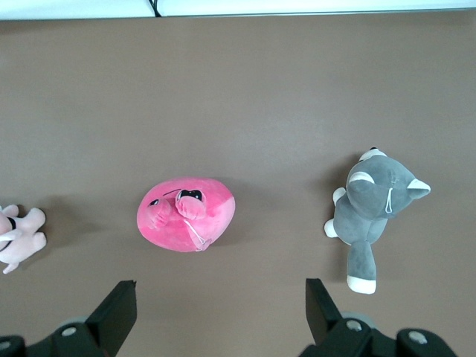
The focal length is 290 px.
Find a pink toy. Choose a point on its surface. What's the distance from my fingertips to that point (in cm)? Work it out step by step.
Where the fingertips would meet: at (220, 284), depth ≈ 16.4 cm
Pink toy: at (186, 212), depth ≈ 45.9 cm
Forward = object depth − fingertip depth = 45.9 − 16.4 = 29.5 cm
Right of the fingertips ≈ -7.4 cm
Down from the fingertips ≈ -0.8 cm
Total distance = √(forward² + right² + down²) = √(29.5² + (-7.4)² + (-0.8)²) = 30.4 cm
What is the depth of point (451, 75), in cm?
62.8
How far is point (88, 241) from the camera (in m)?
0.651
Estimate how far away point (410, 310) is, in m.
0.656
